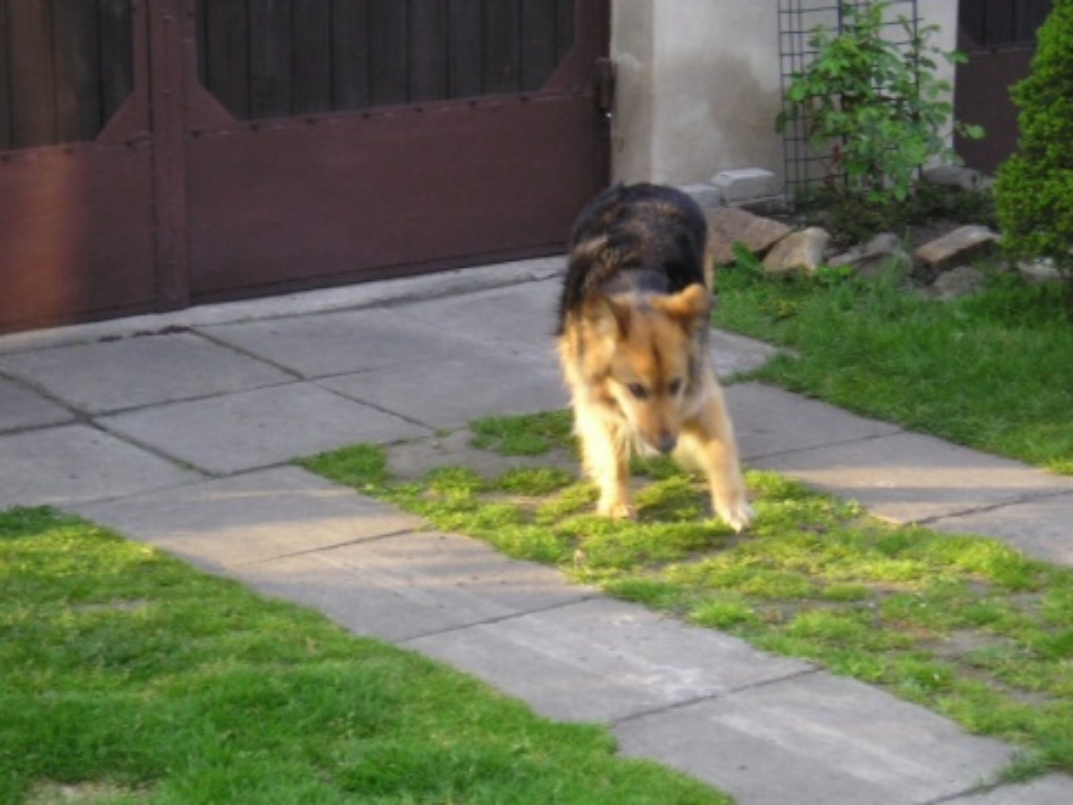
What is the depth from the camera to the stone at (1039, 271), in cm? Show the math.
Edges: (1020, 273), (1057, 268)
Actual size across the line of sight ≈ 18.7 cm
Size in pixels = √((1057 − 1020)² + (273 − 268)²) = 37 px
Focal length ≈ 3590 px
Distance = focal length × actual size / size in pixels = 3590 × 18.7 / 37 = 1814.4 cm
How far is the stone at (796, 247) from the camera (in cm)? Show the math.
Edges: (764, 256), (825, 256)
Actual size across the line of sight ≈ 31.4 cm
Size in pixels = 825 − 764 = 61 px
Distance = focal length × actual size / size in pixels = 3590 × 31.4 / 61 = 1848.0 cm
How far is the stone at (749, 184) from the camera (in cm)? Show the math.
Edges: (711, 184), (777, 176)
Actual size across the line of sight ≈ 36.1 cm
Size in pixels = √((777 − 711)² + (184 − 176)²) = 66 px
Distance = focal length × actual size / size in pixels = 3590 × 36.1 / 66 = 1963.6 cm
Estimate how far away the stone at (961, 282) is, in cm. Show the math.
Edges: (933, 292), (984, 273)
Actual size across the line of sight ≈ 27.1 cm
Size in pixels = √((984 − 933)² + (292 − 273)²) = 54 px
Distance = focal length × actual size / size in pixels = 3590 × 27.1 / 54 = 1801.6 cm
